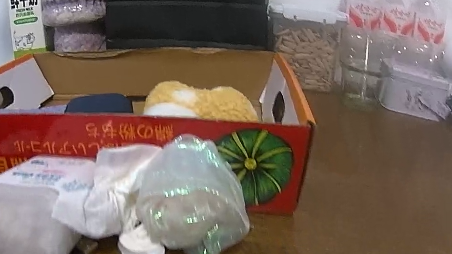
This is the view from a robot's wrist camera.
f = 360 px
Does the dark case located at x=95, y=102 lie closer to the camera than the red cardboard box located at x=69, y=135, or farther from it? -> farther
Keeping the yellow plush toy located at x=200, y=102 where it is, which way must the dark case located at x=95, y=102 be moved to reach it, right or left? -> right
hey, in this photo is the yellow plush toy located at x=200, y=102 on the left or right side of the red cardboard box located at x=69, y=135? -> right
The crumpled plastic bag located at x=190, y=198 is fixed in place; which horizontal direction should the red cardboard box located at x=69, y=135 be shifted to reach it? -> right
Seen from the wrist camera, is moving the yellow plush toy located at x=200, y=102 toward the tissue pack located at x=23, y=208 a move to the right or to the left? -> left
